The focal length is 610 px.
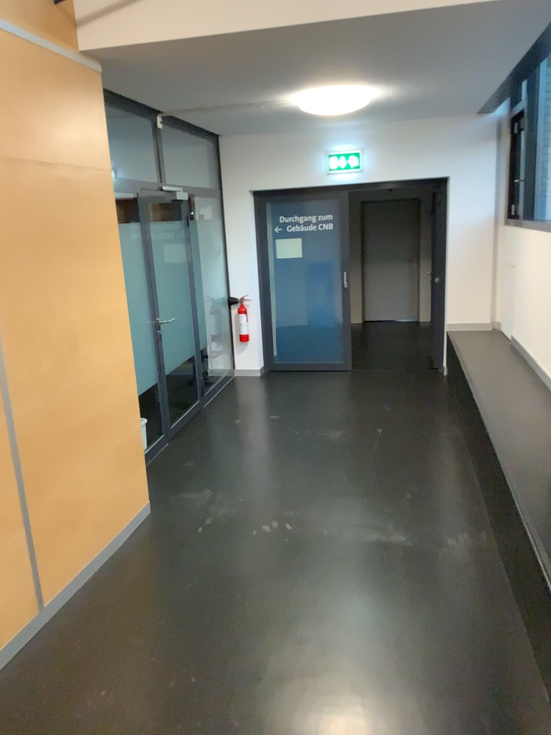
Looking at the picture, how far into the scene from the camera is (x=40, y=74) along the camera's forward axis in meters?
2.62

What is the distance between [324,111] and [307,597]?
361cm

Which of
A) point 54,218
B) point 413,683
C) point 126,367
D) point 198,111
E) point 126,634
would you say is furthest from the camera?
point 198,111

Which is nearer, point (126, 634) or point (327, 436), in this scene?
point (126, 634)

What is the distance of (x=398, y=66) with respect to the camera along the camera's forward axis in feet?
11.7

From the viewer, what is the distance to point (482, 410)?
387cm

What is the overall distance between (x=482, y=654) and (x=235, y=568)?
1.23 metres

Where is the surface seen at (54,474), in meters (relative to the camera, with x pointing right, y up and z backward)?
(-1.00, -0.52, -2.74)

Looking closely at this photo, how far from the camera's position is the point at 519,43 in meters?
3.24

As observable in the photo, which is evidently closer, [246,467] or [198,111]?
[246,467]

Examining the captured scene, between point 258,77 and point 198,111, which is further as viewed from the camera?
point 198,111

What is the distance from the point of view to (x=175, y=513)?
372 centimetres

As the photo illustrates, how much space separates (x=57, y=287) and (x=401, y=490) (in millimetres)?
2415

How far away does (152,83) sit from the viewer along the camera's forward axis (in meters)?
3.72

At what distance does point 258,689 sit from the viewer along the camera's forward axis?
7.17 ft

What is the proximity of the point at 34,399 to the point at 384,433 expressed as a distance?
3001 millimetres

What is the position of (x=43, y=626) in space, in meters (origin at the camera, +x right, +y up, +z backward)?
(-0.99, -1.14, -2.58)

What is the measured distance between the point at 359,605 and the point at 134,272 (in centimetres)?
289

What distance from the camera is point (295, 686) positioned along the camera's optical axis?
86.2 inches

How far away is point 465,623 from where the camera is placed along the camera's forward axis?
255cm

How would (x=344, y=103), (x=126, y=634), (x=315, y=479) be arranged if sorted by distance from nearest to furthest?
(x=126, y=634) < (x=315, y=479) < (x=344, y=103)

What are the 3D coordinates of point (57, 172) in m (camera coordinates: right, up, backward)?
(-0.98, 0.85, -2.74)

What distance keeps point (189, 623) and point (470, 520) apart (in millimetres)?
1725
